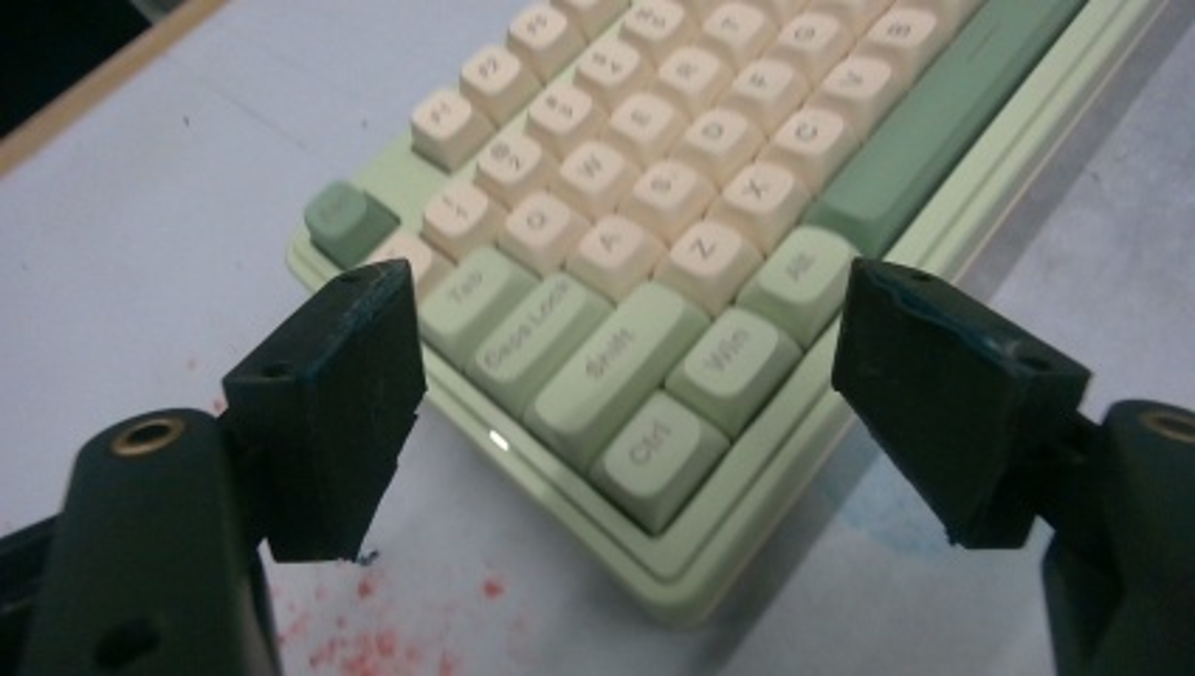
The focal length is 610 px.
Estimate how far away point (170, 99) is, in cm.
29.1
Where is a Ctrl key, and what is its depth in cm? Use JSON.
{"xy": [649, 471], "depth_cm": 11.0}
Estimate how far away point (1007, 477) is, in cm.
7.3
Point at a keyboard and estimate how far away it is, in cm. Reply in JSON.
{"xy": [641, 181], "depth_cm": 14.2}
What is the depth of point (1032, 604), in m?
0.109
